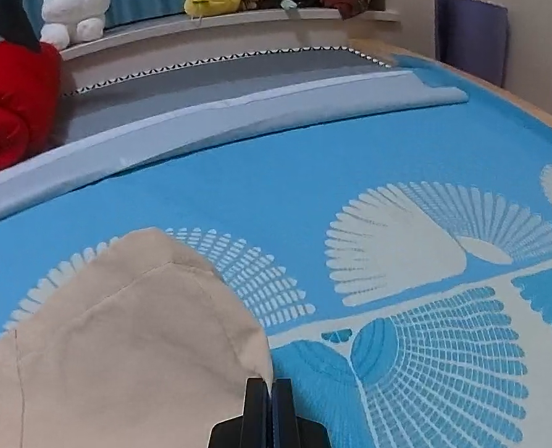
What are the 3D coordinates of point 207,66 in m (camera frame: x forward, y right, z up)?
(0.976, -0.182, 0.440)

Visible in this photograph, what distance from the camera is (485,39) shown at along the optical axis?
2.778 ft

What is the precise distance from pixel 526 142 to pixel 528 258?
12.30 inches

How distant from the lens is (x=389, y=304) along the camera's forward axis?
268 mm

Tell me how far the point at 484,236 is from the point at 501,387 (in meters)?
0.17

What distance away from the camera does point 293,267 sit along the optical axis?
12.05 inches

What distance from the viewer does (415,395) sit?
0.674 ft

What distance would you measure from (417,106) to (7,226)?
2.177ft

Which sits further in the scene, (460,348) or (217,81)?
(217,81)

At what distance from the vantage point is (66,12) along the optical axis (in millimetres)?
847

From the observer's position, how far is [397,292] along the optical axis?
0.912 feet

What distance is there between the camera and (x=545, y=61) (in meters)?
0.78

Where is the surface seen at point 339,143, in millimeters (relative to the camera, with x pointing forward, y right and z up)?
(503, 84, 109)

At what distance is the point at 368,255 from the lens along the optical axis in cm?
31.5

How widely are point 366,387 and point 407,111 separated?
1.707ft

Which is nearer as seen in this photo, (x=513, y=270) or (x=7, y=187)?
(x=513, y=270)

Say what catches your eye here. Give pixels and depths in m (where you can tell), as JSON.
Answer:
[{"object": "bed", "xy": [542, 426], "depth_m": 0.173}, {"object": "garment", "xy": [29, 413]}]
